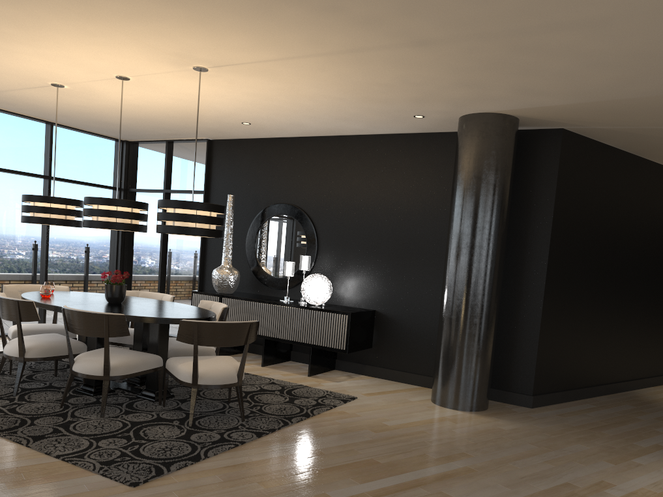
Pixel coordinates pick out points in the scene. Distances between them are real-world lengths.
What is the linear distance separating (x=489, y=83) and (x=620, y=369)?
13.6 feet

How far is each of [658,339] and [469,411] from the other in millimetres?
3527

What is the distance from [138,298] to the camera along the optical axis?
5693mm

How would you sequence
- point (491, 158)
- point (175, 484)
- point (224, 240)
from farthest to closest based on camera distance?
point (224, 240) → point (491, 158) → point (175, 484)

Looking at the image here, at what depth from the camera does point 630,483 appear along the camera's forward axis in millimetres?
3724

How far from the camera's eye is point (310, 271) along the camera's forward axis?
6943mm

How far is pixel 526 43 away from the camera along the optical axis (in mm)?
3635

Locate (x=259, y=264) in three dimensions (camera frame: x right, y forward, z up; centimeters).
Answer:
(-91, 731, -20)

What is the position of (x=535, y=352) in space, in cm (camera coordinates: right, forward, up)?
(202, 561, -103)

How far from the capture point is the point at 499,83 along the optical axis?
445 cm

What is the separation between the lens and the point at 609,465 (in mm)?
4059

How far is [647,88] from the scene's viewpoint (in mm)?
4274

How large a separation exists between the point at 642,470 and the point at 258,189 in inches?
204

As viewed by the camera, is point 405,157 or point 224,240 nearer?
point 405,157

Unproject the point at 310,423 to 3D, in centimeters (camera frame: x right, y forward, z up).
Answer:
(-17, 451, -140)

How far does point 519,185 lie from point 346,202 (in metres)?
1.94

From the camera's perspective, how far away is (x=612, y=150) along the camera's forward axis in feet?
20.4

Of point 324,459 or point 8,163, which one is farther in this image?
point 8,163

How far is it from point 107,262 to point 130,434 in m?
5.01

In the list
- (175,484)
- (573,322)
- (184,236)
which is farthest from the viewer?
(184,236)

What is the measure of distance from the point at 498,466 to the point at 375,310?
9.29 feet

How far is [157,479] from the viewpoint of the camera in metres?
3.20

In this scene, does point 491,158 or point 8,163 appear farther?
point 8,163
